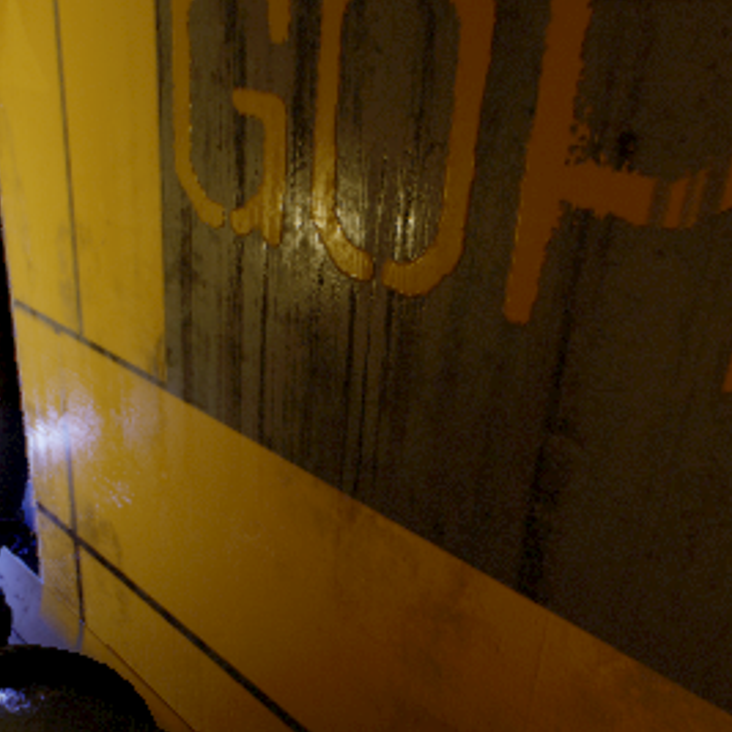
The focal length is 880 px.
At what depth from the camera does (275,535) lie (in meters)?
2.95

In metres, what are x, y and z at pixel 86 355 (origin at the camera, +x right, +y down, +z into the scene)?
(-1.16, -0.02, 3.74)

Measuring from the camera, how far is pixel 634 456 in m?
1.87

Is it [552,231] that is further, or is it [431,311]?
[431,311]

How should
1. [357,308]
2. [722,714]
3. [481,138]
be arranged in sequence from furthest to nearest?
[357,308]
[481,138]
[722,714]

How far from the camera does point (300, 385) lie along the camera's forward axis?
2.70 meters

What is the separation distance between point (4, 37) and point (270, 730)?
2899 millimetres

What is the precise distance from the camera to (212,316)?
2984 mm

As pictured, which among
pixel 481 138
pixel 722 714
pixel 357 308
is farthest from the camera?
pixel 357 308

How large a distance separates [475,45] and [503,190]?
31 centimetres

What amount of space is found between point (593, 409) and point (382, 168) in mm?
825

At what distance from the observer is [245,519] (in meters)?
3.07

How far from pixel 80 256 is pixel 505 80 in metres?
2.16

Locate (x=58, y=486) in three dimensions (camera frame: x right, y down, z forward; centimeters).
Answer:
(-149, 61, 425)

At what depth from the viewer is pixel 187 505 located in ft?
11.0

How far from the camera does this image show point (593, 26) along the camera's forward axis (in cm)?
181

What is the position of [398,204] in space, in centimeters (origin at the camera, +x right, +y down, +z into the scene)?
(8, -38, 227)

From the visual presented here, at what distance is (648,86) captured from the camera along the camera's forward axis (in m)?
1.74

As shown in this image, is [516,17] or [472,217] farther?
[472,217]

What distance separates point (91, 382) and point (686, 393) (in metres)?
2.68

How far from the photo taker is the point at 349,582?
269 cm

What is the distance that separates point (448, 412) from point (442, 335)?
0.20 metres

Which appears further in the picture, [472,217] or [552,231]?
[472,217]
